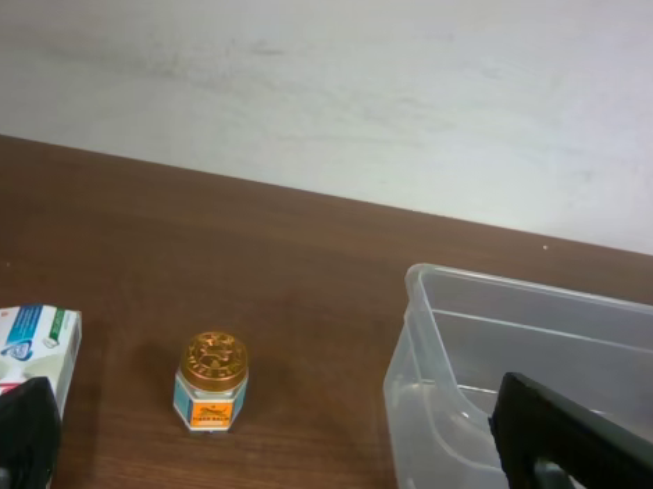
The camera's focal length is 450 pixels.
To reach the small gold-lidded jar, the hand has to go left.
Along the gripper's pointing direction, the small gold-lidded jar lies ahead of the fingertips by 12.5cm.
